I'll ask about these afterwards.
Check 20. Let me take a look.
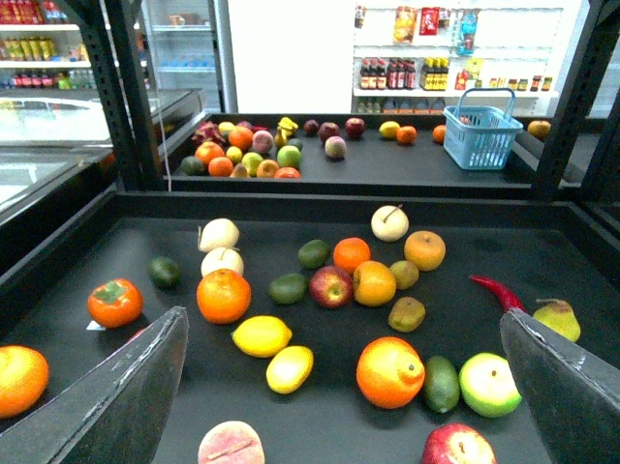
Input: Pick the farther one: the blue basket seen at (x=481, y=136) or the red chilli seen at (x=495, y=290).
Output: the blue basket
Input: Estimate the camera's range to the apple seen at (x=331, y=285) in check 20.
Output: about 71.9 cm
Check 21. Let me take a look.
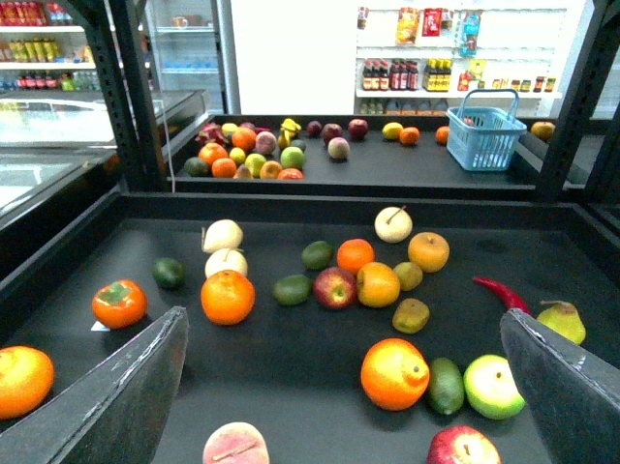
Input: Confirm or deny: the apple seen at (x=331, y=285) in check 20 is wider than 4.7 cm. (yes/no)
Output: yes
